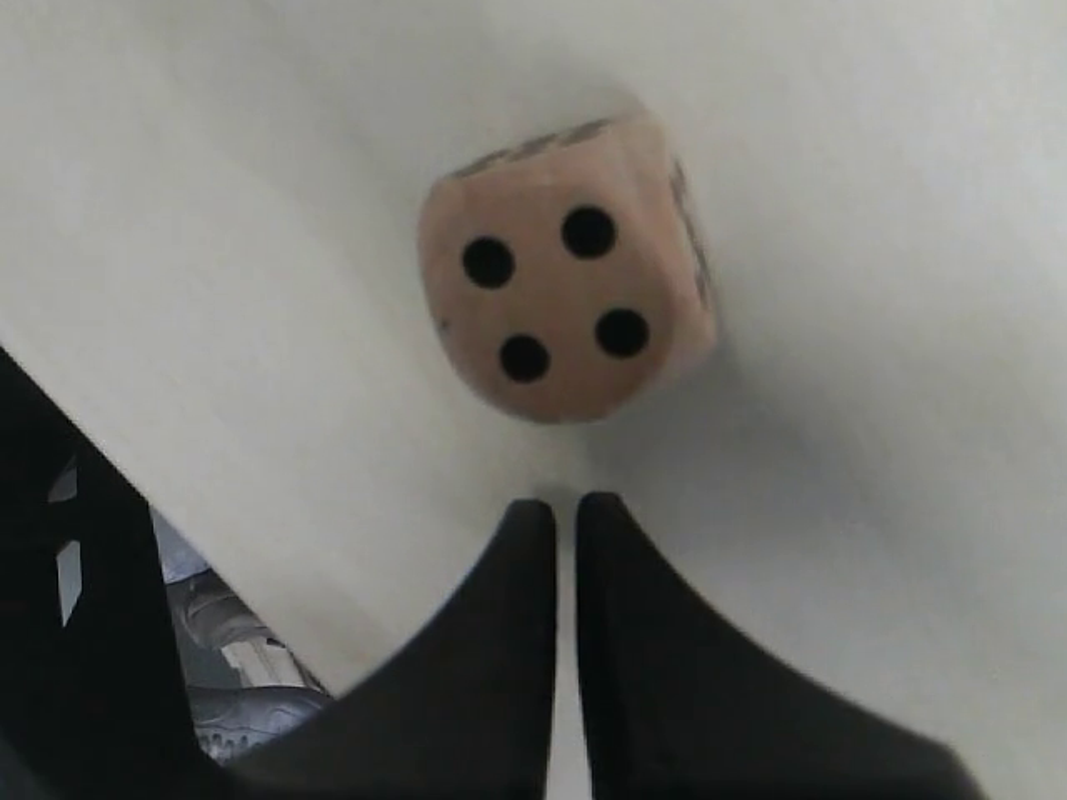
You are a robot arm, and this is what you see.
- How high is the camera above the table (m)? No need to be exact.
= 0.11
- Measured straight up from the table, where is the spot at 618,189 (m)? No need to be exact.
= 0.03
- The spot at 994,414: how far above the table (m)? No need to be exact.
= 0.00
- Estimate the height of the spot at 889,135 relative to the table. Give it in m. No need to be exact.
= 0.00
